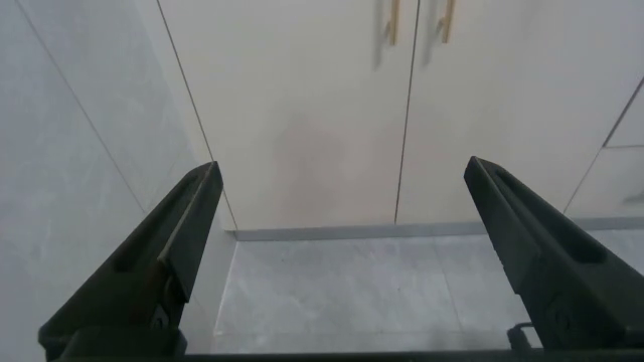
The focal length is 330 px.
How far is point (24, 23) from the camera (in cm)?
32.5
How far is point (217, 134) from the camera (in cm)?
62.1
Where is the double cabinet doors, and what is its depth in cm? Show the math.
Position in the image: (302, 120)
Edge pixels: (198, 114), (618, 114)
Size in the image = 618 − 198 = 420 px
Physical size ≈ 77.0 cm
Distance from the camera = focal length × physical size / size in the image = 330 × 77.0 / 420 = 60.5 cm
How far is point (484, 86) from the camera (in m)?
0.57
